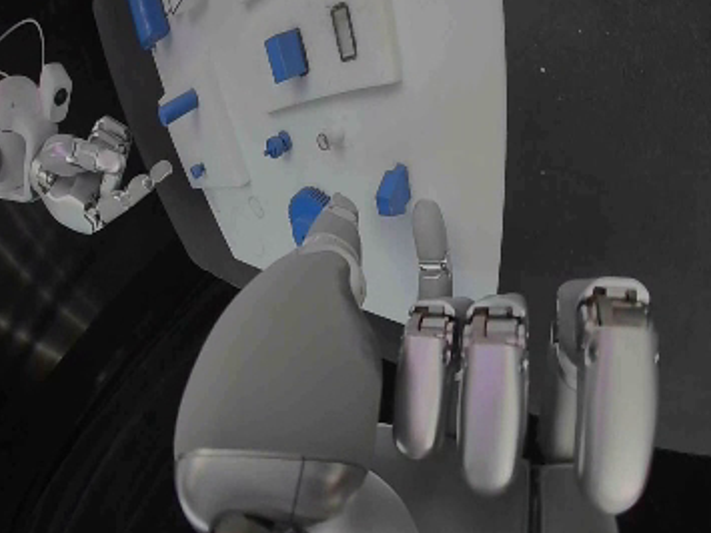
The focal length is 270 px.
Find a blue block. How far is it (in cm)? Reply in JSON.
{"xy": [285, 51], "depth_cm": 12.6}
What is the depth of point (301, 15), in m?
0.123
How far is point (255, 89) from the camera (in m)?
0.178
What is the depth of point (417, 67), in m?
0.121
